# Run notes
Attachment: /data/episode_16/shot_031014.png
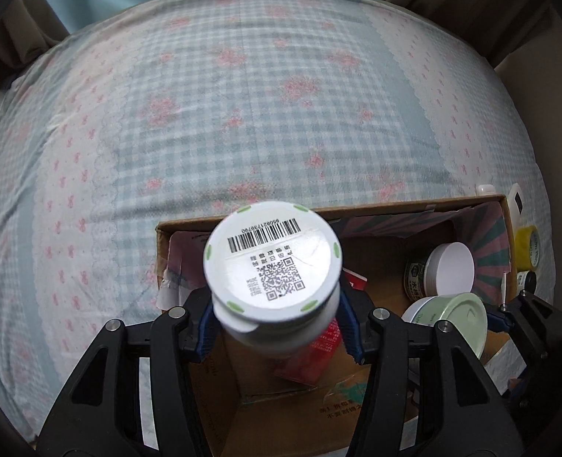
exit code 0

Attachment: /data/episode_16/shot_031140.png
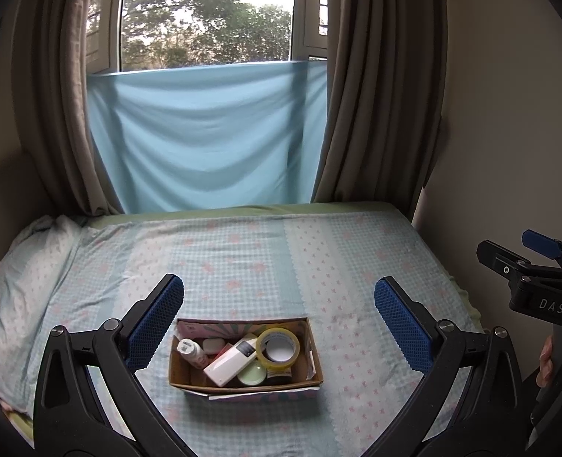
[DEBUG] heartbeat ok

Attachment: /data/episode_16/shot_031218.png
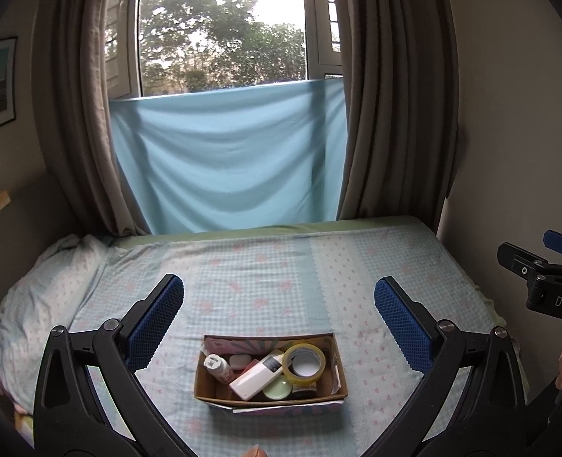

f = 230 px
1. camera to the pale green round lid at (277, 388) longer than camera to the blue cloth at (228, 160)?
nope
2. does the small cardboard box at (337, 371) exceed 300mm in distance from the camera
yep
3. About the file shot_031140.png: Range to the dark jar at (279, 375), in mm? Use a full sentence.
The dark jar at (279, 375) sits 425mm from the camera.
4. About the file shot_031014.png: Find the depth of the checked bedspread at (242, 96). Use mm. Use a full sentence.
The checked bedspread at (242, 96) appears at a camera distance of 229mm.
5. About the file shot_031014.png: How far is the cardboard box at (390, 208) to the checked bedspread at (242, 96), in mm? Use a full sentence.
Taking depth into account, the cardboard box at (390, 208) and the checked bedspread at (242, 96) are 205mm apart.
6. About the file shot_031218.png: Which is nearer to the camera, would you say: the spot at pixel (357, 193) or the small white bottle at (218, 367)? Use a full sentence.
Measured from the camera, the closer of the spot at pixel (357, 193) and the small white bottle at (218, 367) is the small white bottle at (218, 367).
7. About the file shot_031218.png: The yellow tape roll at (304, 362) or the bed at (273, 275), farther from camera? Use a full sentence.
Of the yellow tape roll at (304, 362) and the bed at (273, 275), the more remote from the camera is the bed.
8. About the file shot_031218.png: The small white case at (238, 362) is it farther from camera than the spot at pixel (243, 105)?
nope
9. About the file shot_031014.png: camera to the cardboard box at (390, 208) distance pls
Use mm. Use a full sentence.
The cardboard box at (390, 208) sits 131mm from the camera.
